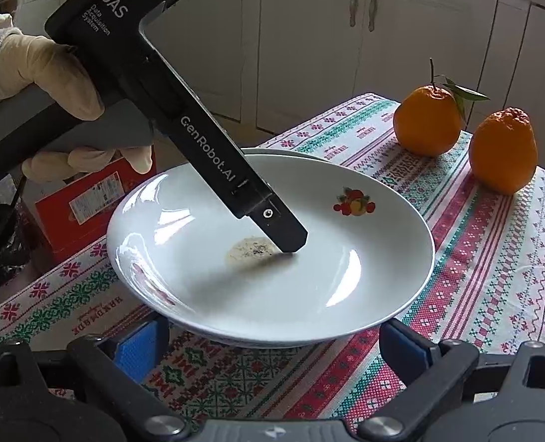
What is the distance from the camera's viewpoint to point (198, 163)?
0.16 m

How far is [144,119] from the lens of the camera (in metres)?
0.19

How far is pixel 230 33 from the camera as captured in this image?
4.092ft

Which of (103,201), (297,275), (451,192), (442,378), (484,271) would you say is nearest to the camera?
(442,378)

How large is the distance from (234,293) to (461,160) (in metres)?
0.35

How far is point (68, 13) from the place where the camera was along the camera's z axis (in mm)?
133

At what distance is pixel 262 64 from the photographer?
1250 millimetres

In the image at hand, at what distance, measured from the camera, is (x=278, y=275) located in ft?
0.62

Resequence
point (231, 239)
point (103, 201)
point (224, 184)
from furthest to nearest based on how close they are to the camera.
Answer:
1. point (103, 201)
2. point (231, 239)
3. point (224, 184)

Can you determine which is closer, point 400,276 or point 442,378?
point 442,378

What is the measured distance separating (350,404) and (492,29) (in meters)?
0.98

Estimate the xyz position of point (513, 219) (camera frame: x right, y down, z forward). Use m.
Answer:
(0.247, -0.004, 0.324)

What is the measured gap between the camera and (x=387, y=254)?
0.19 meters

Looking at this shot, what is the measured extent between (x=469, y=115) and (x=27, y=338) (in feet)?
3.57

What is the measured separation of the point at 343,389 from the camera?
0.19m

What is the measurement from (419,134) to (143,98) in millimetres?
315

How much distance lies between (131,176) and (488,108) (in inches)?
37.13

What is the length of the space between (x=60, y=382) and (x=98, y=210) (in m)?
0.76

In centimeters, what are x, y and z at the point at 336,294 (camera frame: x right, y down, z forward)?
(3.1, 3.6, 17.7)

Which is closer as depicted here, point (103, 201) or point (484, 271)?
point (484, 271)

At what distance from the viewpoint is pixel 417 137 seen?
14.98 inches

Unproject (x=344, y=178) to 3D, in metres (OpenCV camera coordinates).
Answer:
(0.046, -0.027, 0.234)

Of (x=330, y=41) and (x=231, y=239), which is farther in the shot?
(x=330, y=41)
